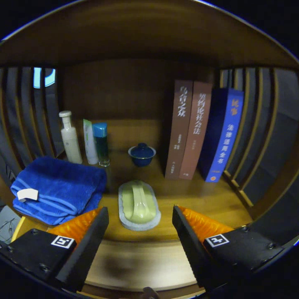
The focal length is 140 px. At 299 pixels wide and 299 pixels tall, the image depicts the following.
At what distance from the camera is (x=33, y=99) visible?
22.6 cm

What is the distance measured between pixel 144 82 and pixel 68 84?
256mm

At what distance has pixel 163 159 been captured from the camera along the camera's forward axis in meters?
0.418

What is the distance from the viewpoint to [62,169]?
24.4 centimetres

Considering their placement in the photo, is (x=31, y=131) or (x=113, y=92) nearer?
(x=31, y=131)

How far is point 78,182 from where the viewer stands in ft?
0.733

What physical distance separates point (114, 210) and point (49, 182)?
0.481 ft

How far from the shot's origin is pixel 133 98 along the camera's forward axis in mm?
392

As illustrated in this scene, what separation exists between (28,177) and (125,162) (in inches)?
10.68

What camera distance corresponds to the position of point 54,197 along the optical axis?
0.178m

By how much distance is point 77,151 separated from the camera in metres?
0.358

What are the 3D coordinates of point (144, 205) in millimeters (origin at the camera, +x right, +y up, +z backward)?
(-7, -104, -204)

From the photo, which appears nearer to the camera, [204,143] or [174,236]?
[174,236]

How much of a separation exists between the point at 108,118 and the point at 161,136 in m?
0.187

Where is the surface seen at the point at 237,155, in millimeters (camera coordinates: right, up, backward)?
(235, -16, -309)

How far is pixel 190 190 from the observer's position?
0.299m

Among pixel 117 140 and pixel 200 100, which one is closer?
pixel 200 100
